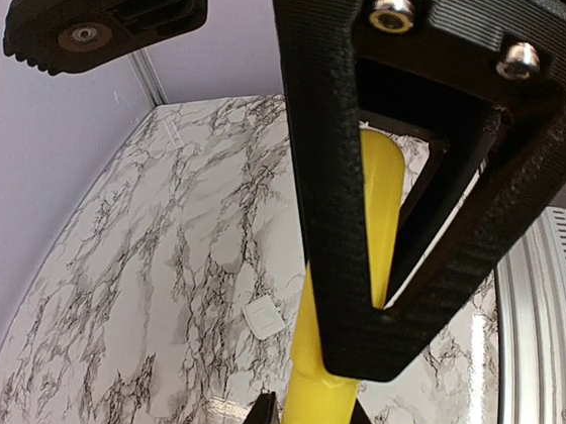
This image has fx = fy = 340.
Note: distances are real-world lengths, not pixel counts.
(1) distance from pixel (331, 226) to pixel (49, 405)?
Solution: About 502 mm, straight-line.
(2) depth of pixel (58, 106)
Solution: It's roughly 557 mm from the lens.
(3) How far into the scene is pixel (71, 199), counting from the camera?
Solution: Pixel (71, 199) sits about 605 mm away.
(4) Pixel (131, 256) — depth?
Solution: 476 mm or so.
(5) Is pixel (49, 405) at less than 140 mm from the camera?
Solution: nope
(6) Of the two, pixel (331, 226) and pixel (127, 244), which one is farther back?
Solution: Pixel (127, 244) is the farther one.
(7) what depth is pixel (209, 247) at
Solution: About 455 mm.
